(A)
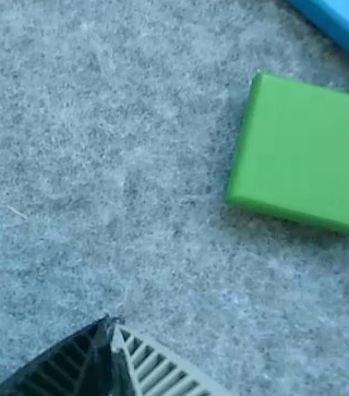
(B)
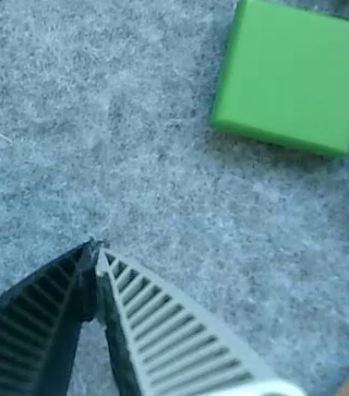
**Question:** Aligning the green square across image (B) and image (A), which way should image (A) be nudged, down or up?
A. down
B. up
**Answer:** B.

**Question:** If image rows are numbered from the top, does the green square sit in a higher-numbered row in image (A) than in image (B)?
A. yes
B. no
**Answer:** A.

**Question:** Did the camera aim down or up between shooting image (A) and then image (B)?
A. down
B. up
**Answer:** A.

